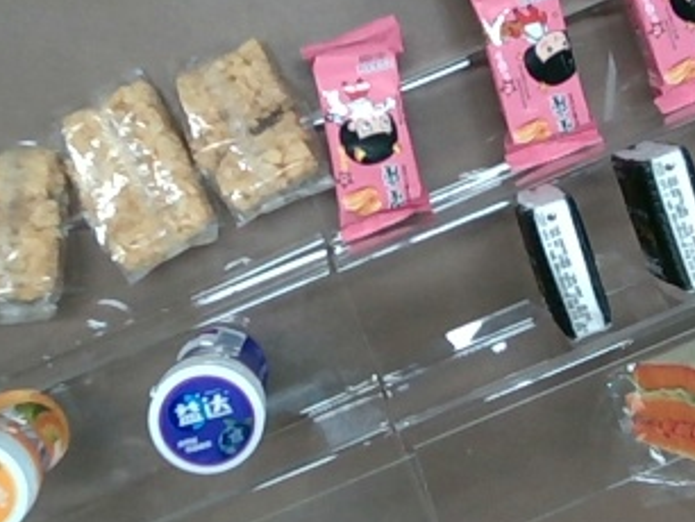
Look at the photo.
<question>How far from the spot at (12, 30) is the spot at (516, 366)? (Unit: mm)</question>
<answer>That's roughly 395 mm.</answer>
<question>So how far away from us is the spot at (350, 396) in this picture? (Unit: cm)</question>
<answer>It's roughly 59.4 cm from the lens.</answer>
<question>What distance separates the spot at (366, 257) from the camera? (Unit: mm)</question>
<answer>Estimated at 568 mm.</answer>
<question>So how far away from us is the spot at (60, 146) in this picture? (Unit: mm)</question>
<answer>It's 558 mm away.</answer>
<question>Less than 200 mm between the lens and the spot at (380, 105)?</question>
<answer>No.</answer>
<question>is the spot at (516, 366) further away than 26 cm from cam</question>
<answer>Yes.</answer>
